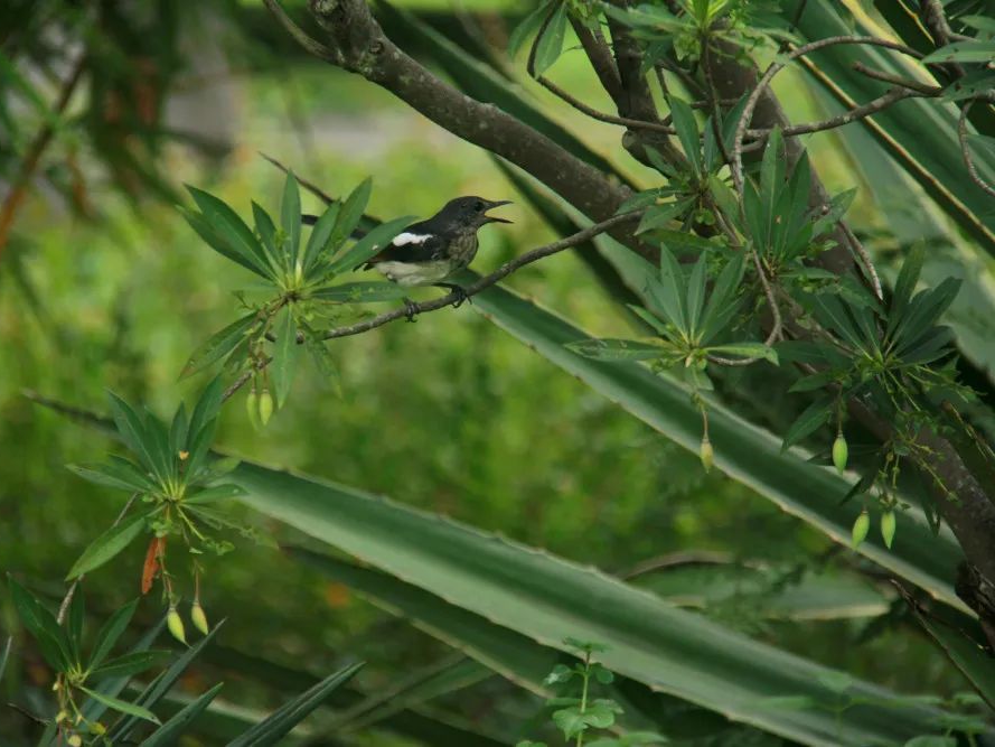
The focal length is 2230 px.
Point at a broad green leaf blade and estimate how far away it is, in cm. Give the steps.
Position in the image: (733, 446)
Opposite edges: (478, 295), (965, 607)
Span in pixels = sqrt((965 - 478)^2 + (607 - 295)^2) = 578 px
Real span: about 68.6 cm
Depth = focal length * real span / span in pixels = 2230 * 68.6 / 578 = 264.7 cm
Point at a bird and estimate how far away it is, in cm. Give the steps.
Position in the image: (435, 249)
Opposite edges: (386, 278), (507, 199)
Span in pixels = sqrt((507 - 386)^2 + (278 - 199)^2) = 145 px
Real span: about 14.2 cm
Depth = focal length * real span / span in pixels = 2230 * 14.2 / 145 = 218.4 cm
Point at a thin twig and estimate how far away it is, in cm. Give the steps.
Position in the image: (485, 280)
Opposite edges: (321, 338), (641, 211)
Span in pixels = sqrt((641 - 321)^2 + (338 - 211)^2) = 344 px
Real span: about 31.2 cm
Depth = focal length * real span / span in pixels = 2230 * 31.2 / 344 = 202.3 cm
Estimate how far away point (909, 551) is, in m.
2.616
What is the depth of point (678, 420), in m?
2.638
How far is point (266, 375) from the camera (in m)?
1.934
